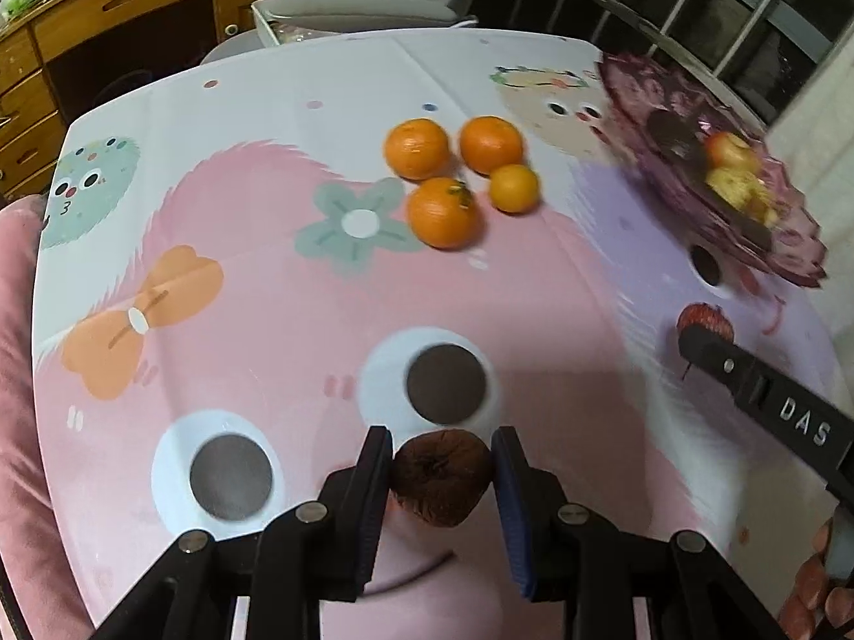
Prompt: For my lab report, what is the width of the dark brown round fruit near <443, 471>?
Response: 27 mm

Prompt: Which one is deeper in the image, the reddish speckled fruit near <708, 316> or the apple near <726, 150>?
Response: The apple

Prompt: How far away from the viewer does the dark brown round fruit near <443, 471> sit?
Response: 107 mm

